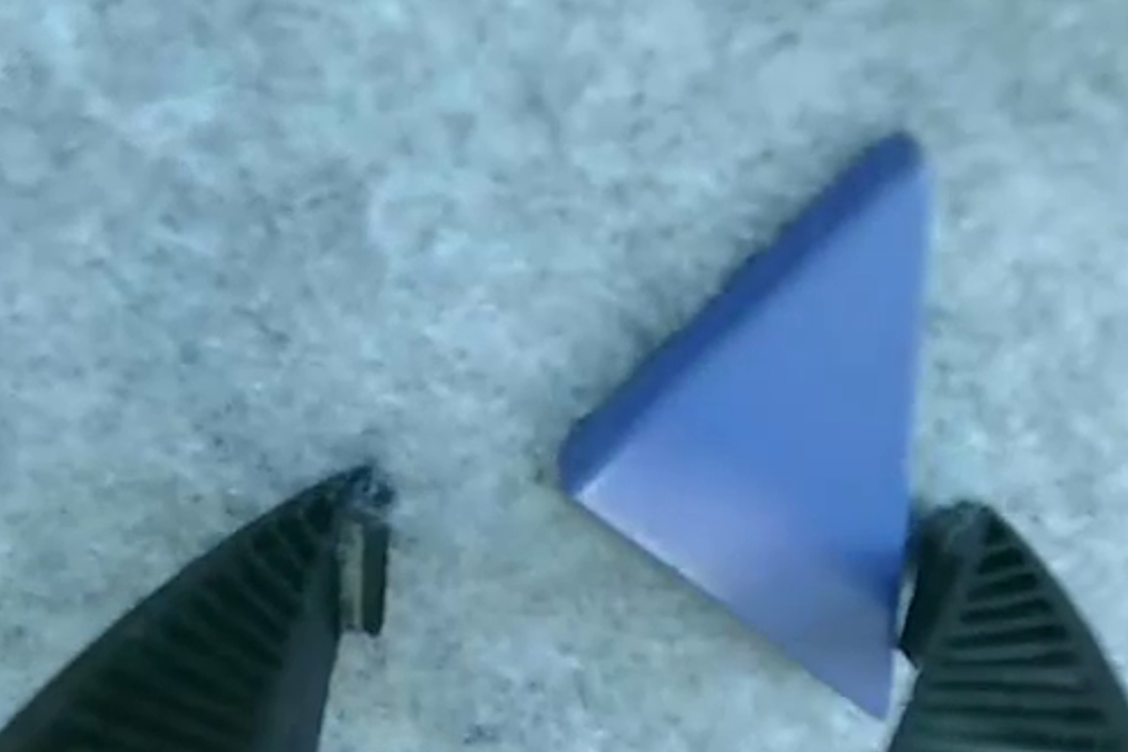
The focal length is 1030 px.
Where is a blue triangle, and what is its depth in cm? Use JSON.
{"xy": [746, 455], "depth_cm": 10.1}
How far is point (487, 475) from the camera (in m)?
0.112
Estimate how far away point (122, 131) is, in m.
0.098
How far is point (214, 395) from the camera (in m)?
0.110
